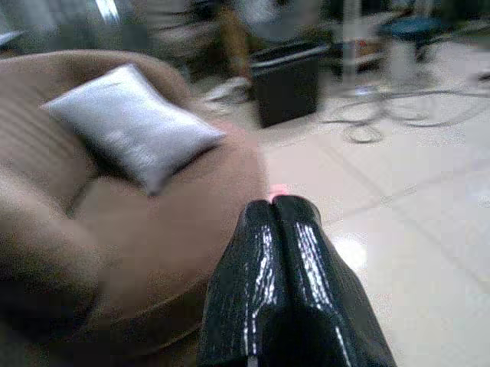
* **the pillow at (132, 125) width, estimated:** 24 cm.
